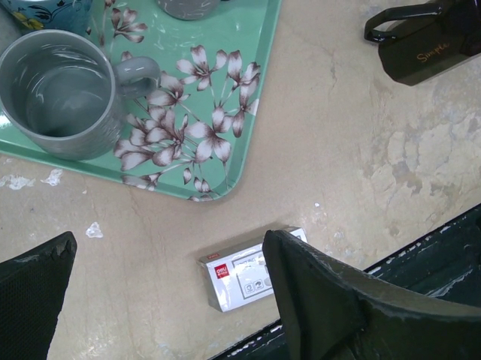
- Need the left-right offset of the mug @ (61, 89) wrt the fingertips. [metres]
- 0.127 metres left.
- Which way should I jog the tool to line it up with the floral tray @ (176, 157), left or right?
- Left.
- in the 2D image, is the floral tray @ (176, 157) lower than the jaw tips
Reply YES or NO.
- NO.
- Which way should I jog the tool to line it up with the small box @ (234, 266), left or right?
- Right.
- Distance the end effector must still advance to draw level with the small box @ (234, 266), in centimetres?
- 7.5 centimetres.
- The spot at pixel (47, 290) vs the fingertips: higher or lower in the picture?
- Lower.
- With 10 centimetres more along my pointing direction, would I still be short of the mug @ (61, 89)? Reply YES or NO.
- YES.
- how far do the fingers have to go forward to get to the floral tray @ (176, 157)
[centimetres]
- 17.5 centimetres.
